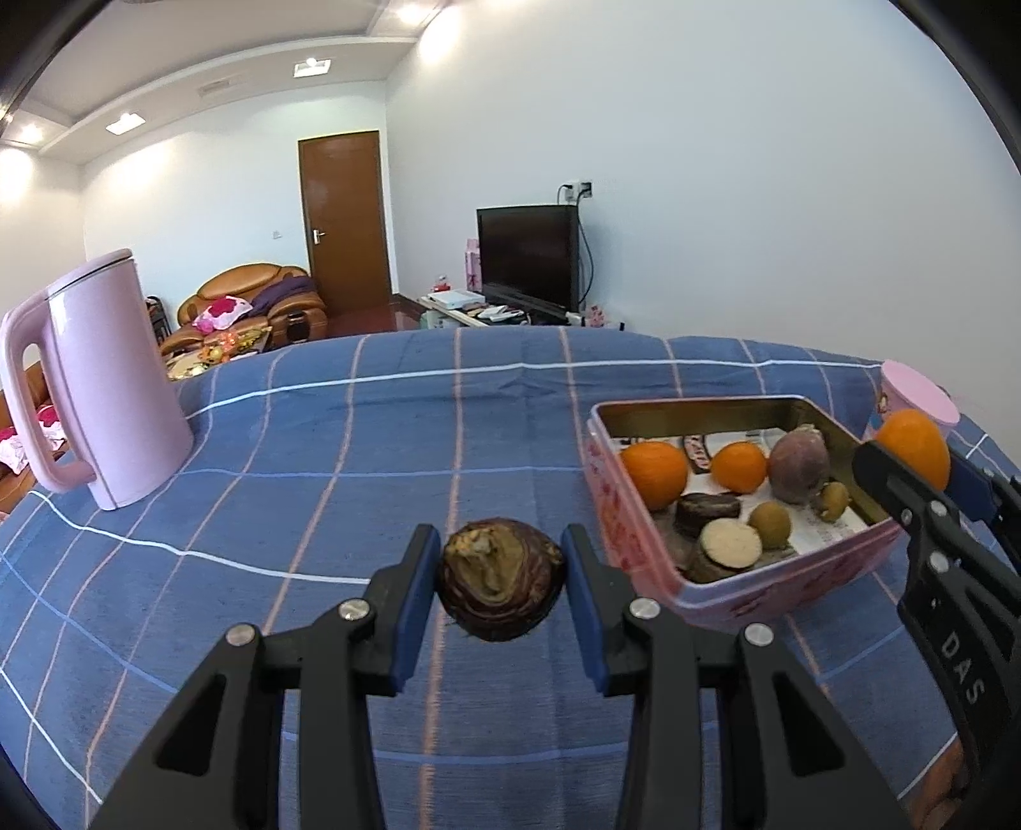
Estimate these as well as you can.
Input: Looking at the picture, what's the actual width of the dark brown fruit at (501,588)? [mm] Digits only.
Output: 34
Input: What's the range from the camera to the dark brown fruit at (501,588)? [mm] Digits only.
Output: 99
